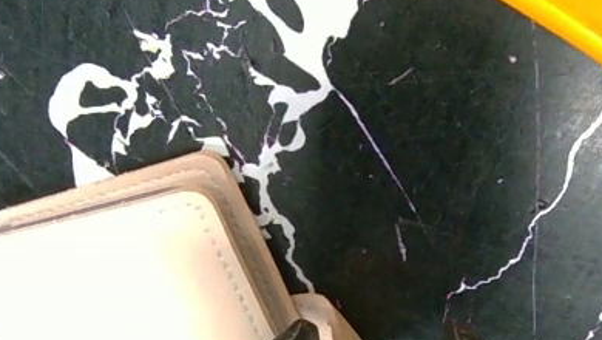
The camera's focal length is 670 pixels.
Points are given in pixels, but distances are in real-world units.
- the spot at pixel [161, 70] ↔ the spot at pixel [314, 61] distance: 3.2 centimeters
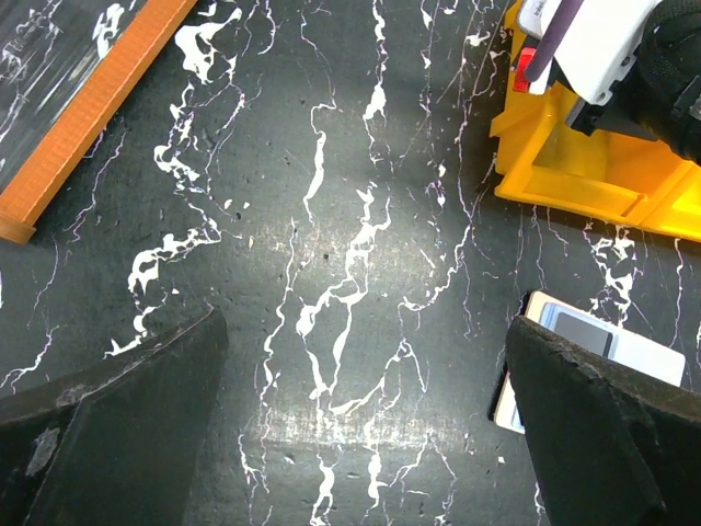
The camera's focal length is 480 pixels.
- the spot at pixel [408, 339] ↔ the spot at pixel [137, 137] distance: 22.2 centimeters
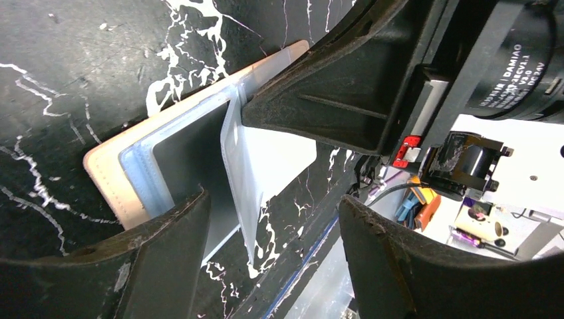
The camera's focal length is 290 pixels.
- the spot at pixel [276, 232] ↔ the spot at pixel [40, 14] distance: 22.5 centimeters
